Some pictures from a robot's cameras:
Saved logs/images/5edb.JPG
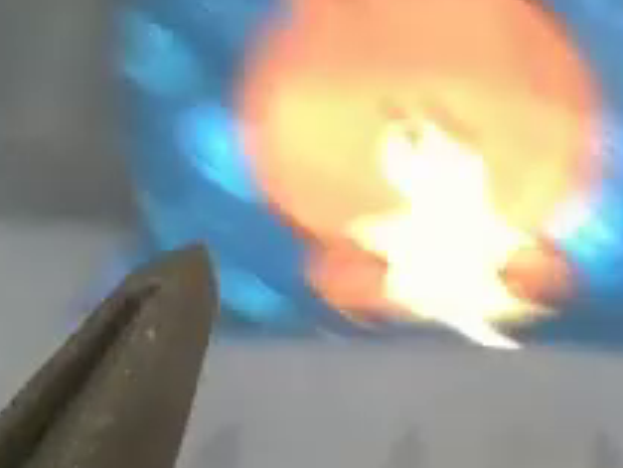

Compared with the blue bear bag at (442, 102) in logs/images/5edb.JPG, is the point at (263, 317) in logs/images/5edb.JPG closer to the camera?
no
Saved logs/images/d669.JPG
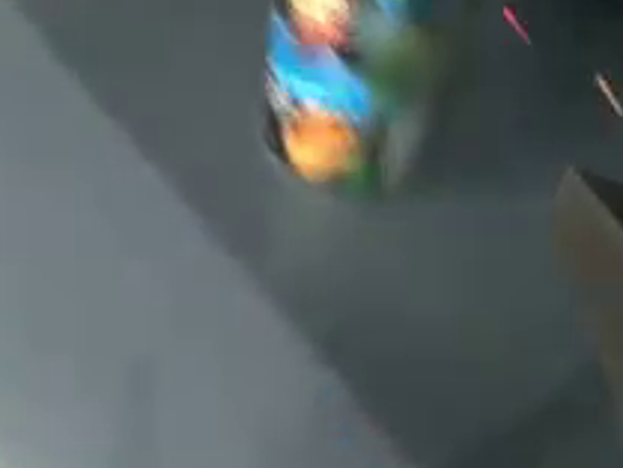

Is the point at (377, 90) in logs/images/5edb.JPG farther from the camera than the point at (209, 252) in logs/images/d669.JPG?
no
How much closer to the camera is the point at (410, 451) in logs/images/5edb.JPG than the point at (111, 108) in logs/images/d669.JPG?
15.7 cm
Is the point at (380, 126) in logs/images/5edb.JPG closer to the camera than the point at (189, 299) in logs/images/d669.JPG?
yes
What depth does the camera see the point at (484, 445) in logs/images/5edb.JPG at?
27.1 cm
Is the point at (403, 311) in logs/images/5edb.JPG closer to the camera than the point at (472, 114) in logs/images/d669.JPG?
yes
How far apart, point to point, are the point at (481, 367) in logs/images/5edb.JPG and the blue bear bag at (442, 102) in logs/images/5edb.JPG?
9.0 cm
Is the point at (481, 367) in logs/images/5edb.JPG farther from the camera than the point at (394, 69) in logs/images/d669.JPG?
no
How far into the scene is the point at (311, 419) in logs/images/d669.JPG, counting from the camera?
35.7 cm
